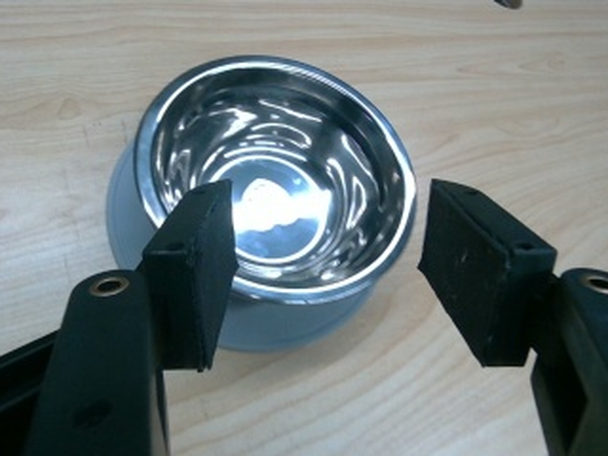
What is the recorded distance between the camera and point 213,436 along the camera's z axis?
185 mm

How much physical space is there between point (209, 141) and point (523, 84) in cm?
29.7

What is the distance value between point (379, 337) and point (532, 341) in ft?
0.497

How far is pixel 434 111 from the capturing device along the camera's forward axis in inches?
12.54

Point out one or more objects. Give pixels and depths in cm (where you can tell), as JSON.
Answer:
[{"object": "pale grey base ring", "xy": [124, 219]}, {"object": "stainless steel bowl", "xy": [276, 179], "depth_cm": 24.6}]

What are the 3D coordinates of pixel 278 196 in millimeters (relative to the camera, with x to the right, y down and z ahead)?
(-15, -18, 241)

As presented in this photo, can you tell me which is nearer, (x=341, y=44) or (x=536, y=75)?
(x=341, y=44)

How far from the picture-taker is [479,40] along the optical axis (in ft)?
1.234

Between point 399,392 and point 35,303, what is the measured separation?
0.184 metres

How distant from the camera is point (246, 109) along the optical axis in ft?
0.759

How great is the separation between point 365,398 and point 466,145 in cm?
20.3

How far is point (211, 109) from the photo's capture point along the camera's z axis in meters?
0.220

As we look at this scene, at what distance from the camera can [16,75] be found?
23.4cm

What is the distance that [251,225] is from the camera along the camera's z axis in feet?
0.754

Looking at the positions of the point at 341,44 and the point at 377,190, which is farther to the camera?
the point at 341,44

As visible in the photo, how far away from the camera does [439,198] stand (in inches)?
4.06

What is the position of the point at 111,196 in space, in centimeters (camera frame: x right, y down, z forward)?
(-10.1, -1.6, 21.7)

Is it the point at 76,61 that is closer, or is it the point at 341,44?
the point at 76,61
